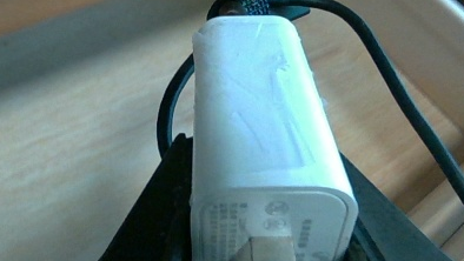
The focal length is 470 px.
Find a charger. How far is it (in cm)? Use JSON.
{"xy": [274, 207], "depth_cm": 6.8}
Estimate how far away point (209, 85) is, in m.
0.086
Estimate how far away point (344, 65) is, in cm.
34.9
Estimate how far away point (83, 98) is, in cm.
30.9
